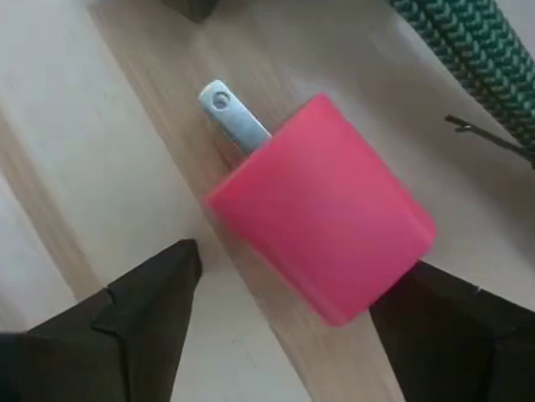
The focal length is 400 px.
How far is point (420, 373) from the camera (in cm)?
7.8
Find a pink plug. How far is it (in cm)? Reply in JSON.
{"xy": [318, 208], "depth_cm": 7.4}
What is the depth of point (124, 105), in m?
0.105
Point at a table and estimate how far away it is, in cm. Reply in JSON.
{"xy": [10, 124], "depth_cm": 10.6}
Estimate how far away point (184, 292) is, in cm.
9.3
